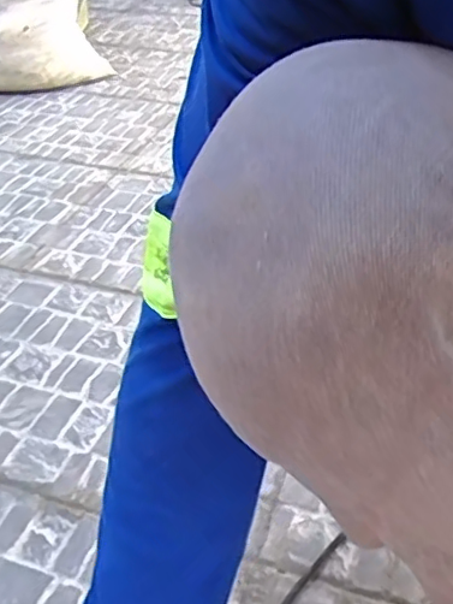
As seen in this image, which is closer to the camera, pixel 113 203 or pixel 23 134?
pixel 113 203

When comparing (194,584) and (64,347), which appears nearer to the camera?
(194,584)

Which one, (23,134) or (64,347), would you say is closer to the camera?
(64,347)

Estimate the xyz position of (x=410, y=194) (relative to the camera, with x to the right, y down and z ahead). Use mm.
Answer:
(47, -27, 166)

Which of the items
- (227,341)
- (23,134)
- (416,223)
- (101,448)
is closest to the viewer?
(416,223)

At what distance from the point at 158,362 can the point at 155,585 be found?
4.42 inches

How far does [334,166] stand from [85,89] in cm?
142.2

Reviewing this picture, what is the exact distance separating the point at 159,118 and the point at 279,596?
3.259 ft

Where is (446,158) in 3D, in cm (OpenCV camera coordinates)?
(5.8, -3.8, 17.0)

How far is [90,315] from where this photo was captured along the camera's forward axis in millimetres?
876

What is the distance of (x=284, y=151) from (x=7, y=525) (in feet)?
1.89

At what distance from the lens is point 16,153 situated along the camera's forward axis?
1248 mm

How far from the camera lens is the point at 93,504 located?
0.66m

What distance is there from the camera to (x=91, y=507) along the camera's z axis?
662mm

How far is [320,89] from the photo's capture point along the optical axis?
183 mm

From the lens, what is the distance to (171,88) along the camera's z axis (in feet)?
4.83

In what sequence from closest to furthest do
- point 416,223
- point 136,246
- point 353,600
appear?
point 416,223, point 353,600, point 136,246

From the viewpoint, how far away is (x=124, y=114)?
1370mm

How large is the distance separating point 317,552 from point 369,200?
20.26 inches

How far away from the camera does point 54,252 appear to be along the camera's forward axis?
99.3 cm

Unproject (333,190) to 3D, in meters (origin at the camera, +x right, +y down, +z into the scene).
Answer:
(0.027, -0.029, 0.168)

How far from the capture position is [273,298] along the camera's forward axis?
181mm

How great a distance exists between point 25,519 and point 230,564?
343mm
